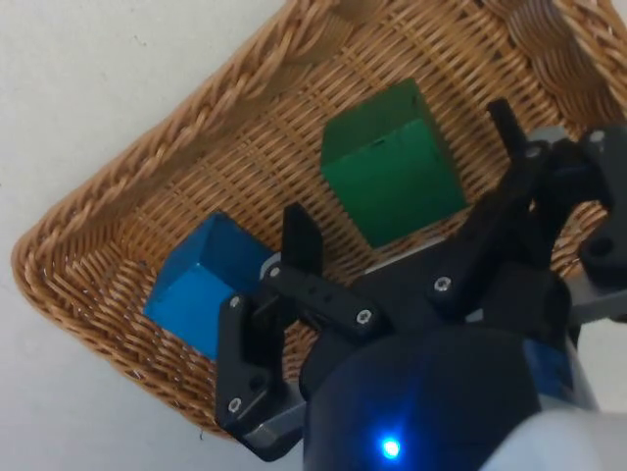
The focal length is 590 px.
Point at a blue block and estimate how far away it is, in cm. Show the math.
Pixel: (217, 264)
Edge pixels: (175, 334), (239, 228)
Size in the image = sqrt((239 - 175)^2 + (334 - 228)^2) = 124 px
Real size ≈ 6.7 cm
Depth = focal length * real size / size in the image = 590 * 6.7 / 124 = 31.9 cm
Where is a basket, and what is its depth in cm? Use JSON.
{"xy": [236, 151], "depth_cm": 31.7}
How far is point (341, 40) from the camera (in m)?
0.272
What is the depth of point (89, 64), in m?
0.303
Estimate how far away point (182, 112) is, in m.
0.252
